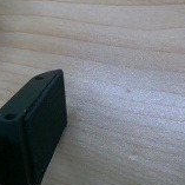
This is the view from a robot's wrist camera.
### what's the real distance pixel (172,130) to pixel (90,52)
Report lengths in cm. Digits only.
5.1

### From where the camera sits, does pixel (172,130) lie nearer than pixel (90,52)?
yes

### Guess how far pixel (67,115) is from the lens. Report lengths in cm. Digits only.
10.9

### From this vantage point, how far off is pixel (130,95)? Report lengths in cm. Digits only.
10.8

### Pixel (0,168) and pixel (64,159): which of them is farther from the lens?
pixel (64,159)

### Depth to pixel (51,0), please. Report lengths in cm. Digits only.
13.7

